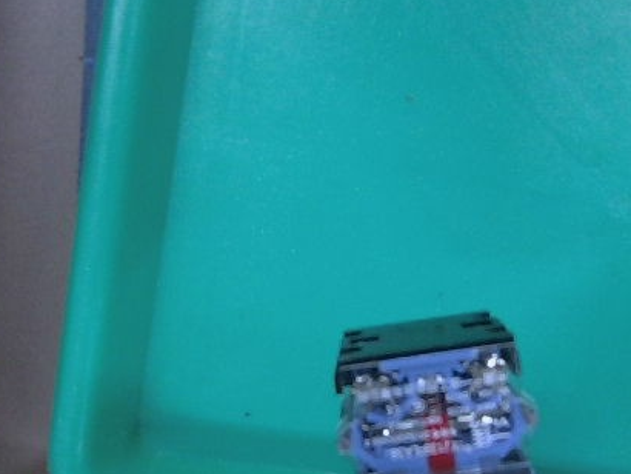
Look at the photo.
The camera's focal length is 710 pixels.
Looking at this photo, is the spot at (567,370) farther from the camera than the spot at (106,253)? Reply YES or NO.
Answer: YES
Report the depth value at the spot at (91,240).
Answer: Roughly 209 mm
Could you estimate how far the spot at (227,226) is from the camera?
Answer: Roughly 234 mm
